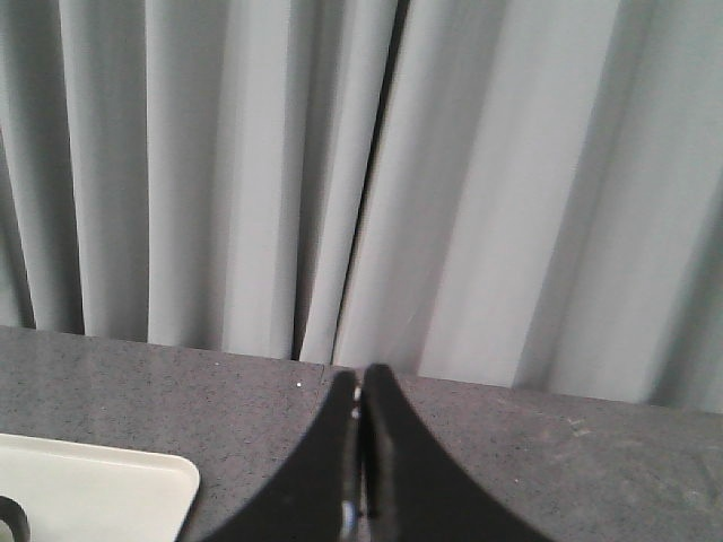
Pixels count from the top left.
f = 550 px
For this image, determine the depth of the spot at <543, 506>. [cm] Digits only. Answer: 53.8
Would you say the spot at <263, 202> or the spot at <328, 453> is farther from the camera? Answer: spot at <263, 202>
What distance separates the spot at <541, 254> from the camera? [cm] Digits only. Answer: 65.1
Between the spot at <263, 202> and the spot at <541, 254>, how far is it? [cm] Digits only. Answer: 32.9
